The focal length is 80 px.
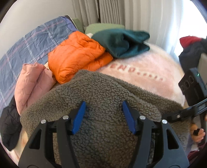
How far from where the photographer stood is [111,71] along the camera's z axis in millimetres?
282

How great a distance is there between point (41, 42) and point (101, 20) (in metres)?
0.880

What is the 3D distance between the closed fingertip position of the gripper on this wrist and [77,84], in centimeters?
6.1

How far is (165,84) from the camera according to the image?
0.213 m

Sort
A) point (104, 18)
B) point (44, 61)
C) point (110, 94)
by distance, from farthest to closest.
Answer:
point (104, 18)
point (44, 61)
point (110, 94)

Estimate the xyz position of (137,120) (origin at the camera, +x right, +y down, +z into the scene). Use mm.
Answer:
(37, 41, 74)

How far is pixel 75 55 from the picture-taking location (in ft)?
0.805

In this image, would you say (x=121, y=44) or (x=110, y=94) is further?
(x=121, y=44)

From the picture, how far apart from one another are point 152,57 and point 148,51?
6.3 centimetres

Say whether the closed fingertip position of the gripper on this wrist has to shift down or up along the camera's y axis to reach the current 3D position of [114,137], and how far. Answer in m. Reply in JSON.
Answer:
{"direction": "down", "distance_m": 0.041}

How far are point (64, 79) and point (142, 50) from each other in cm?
36.0

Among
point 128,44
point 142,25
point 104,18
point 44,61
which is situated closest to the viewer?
point 128,44

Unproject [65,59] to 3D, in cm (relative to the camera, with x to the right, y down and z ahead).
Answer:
(-13.4, -7.7, 24.5)

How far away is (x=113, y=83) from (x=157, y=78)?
0.193 m

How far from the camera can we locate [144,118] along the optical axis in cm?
7.3

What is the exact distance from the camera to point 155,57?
0.320 metres

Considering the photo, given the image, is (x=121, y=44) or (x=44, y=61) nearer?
(x=121, y=44)

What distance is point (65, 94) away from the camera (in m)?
0.131

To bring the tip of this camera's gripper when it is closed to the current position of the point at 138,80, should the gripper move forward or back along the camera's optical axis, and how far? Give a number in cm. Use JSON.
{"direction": "forward", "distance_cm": 10.8}

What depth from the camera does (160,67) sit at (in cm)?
27.0

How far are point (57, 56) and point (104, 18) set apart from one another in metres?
1.013

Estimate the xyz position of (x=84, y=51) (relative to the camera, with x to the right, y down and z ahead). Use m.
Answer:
(-0.068, -0.108, 0.257)

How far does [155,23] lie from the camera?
586 mm

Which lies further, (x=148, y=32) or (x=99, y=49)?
(x=148, y=32)

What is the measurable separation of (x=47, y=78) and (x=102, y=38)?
0.268m

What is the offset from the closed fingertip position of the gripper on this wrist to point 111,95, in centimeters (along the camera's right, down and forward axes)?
(1.3, -1.3, 0.1)

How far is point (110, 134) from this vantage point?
0.094 m
